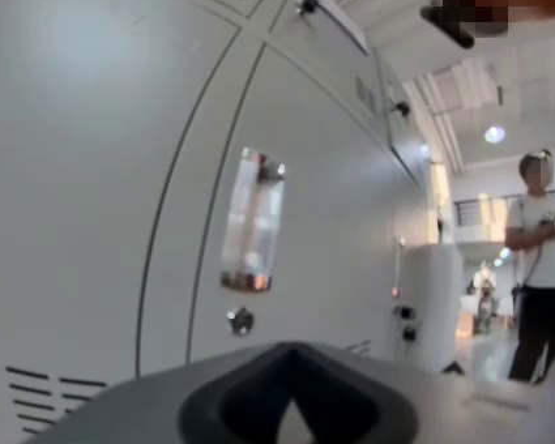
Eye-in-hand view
Prompt: distance from camera to the spot at [243, 174] (millimeters)?
Response: 150

Prompt: The spot at [396, 272] is how far from the camera (millimeters)?
Response: 300

Prompt: Depth of the spot at [306, 217] from the viewer (millimeters)?
Response: 184

Prompt: Range to the spot at [169, 358] (millimeters)?
Response: 97

Prompt: How far do you reckon the spot at [396, 272] is from the spot at [340, 195] (millimeters)?
Response: 194

Prompt: Work out how far the spot at [430, 317] is from the camera's viewpoint. Give it in millimeters.
Response: 441

